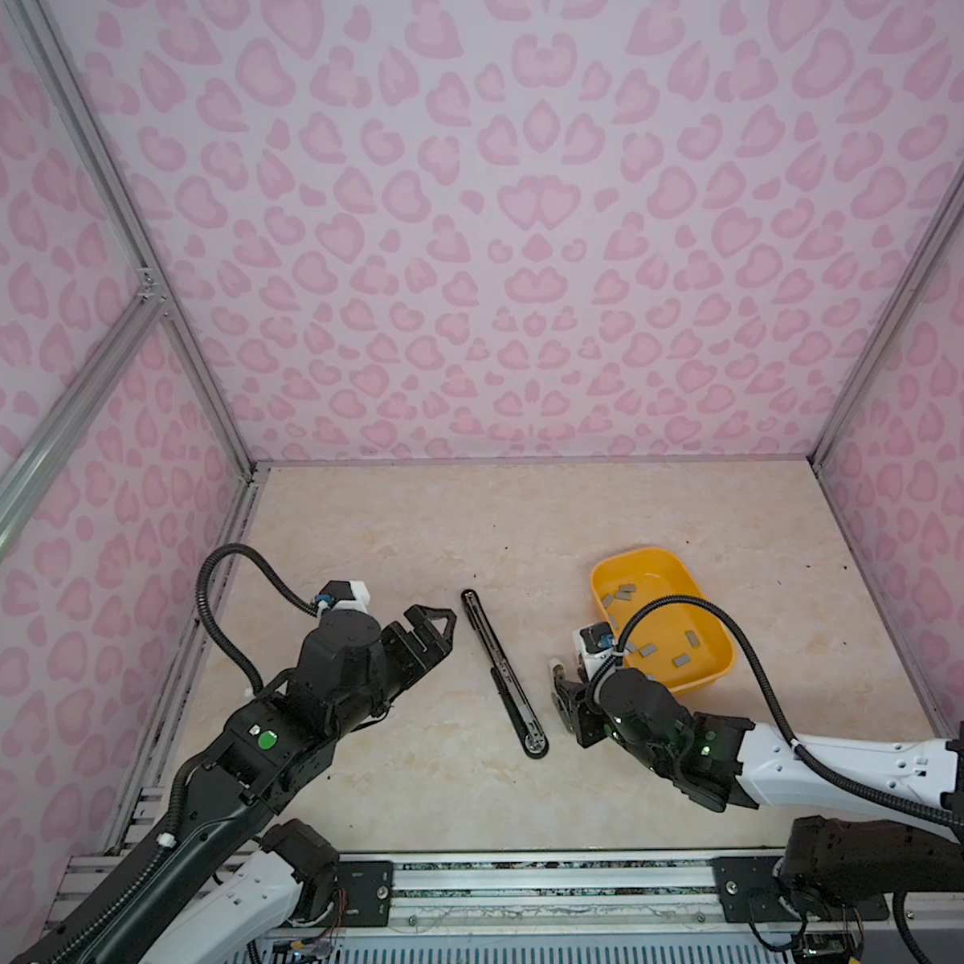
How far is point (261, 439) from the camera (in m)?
1.227
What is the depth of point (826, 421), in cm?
120.2
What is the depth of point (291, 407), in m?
1.168
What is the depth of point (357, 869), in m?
0.762
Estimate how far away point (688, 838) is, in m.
0.792
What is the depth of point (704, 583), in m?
1.054
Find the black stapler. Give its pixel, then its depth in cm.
(531, 736), 85.3 cm
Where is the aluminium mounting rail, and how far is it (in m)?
(663, 907), 0.737 m
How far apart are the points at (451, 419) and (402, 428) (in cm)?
10.1
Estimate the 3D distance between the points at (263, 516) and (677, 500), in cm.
80.7
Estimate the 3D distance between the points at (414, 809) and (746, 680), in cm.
53.2
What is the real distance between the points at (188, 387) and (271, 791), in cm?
83.4
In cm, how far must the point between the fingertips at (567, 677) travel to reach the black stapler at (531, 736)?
10.4
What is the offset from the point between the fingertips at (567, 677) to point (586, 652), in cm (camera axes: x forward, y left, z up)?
-9.9, -1.3, 5.8
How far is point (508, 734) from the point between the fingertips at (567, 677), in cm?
13.3
